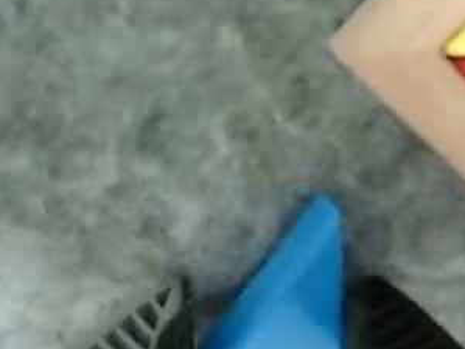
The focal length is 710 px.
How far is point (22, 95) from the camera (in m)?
0.10
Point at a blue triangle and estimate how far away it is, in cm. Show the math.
Position in the image: (290, 327)
Edges: (216, 321), (343, 318)
Span in the image = sqrt((343 - 216)^2 + (321 - 318)^2) = 127 px
Real span ≈ 2.0 cm
Distance = focal length * real span / span in the image = 710 * 2.0 / 127 = 11.2 cm
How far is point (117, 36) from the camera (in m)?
0.10
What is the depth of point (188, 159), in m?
0.10
